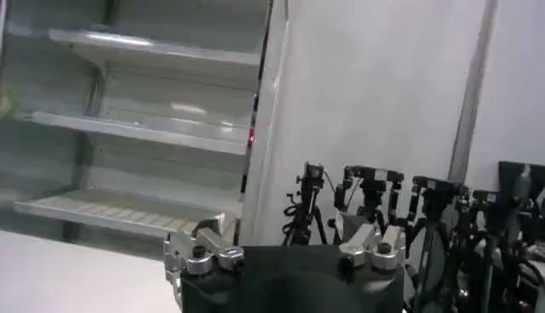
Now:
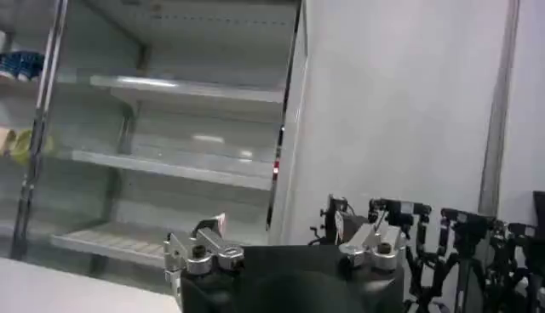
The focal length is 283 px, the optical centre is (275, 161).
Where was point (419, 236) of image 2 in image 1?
[391, 202]
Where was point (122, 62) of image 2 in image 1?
[85, 16]
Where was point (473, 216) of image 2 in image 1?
[442, 183]
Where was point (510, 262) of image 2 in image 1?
[472, 226]
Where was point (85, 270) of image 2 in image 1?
[58, 236]
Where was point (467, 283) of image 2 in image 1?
[432, 245]
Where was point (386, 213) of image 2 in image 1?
[360, 179]
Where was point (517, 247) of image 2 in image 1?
[479, 212]
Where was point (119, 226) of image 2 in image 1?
[91, 193]
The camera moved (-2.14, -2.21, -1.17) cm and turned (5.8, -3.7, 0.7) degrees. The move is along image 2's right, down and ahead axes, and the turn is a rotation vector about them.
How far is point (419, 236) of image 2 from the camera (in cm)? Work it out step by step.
Same point in image 1: (391, 202)
Lens distortion: small
Without the rotation = (391, 202) rotated by (-5.8, 3.7, -0.7) degrees = (416, 232)
Shift in y = 232 - 236 = -4 px, too small to triangulate
Estimated depth: about 124.4 cm
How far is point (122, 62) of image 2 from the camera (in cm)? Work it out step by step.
Same point in image 1: (85, 16)
Lens distortion: small
Without the rotation = (85, 16) rotated by (-5.8, 3.7, -0.7) degrees = (116, 57)
Shift in x = 116 - 122 = -6 px, too small to triangulate
Estimated depth: about 145.6 cm
